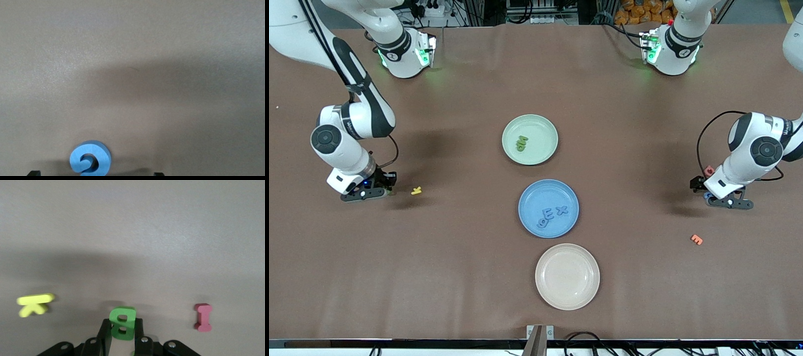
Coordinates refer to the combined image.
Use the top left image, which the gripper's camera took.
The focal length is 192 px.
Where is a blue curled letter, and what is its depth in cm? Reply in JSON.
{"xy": [90, 160], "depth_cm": 15.3}
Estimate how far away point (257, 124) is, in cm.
14.0
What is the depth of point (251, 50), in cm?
13.2
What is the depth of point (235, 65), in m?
0.13
